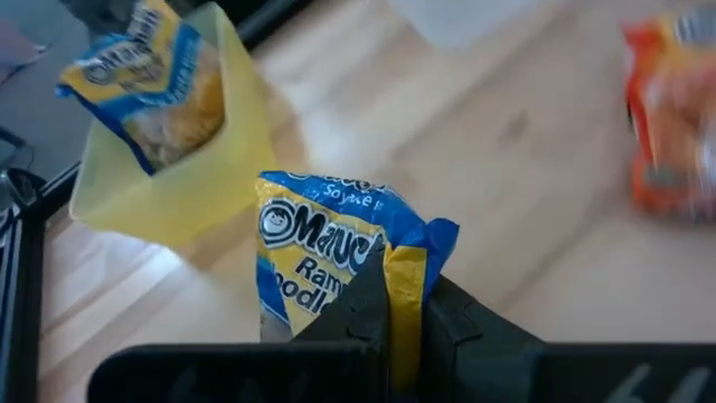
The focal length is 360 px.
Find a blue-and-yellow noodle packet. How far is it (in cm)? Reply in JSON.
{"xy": [142, 80], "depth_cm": 29.2}
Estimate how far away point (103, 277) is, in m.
0.295
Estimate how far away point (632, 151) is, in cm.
18.5
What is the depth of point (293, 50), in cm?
34.9
